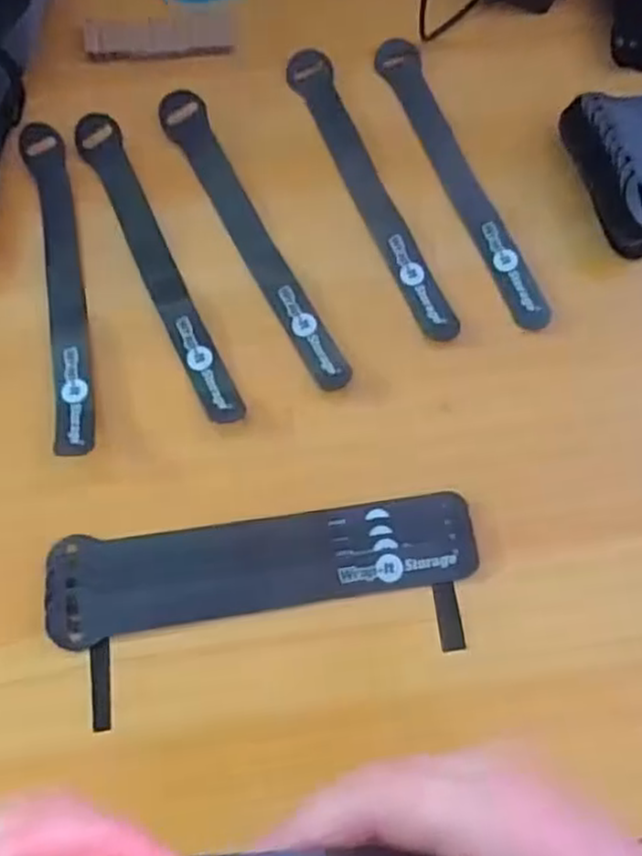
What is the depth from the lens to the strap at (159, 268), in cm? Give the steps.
Opposite edges: (88, 115), (226, 423)
Physical size across the line of sight ≈ 18.2 cm
Size in pixels = √((226 − 88)² + (423 − 115)²) = 338 px
Focal length ≈ 740 px
Distance from the camera = focal length × physical size ÷ size in pixels = 740 × 18.2 ÷ 338 = 39.8 cm
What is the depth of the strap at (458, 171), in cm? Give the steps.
Opposite edges: (387, 41), (535, 331)
Physical size across the line of sight ≈ 18.6 cm
Size in pixels = √((535 − 387)² + (331 − 41)²) = 326 px
Distance from the camera = focal length × physical size ÷ size in pixels = 740 × 18.6 ÷ 326 = 42.2 cm
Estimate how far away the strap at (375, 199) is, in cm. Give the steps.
Opposite edges: (298, 51), (445, 342)
Physical size across the line of sight ≈ 18.4 cm
Size in pixels = √((445 − 298)² + (342 − 51)²) = 326 px
Distance from the camera = focal length × physical size ÷ size in pixels = 740 × 18.4 ÷ 326 = 41.8 cm
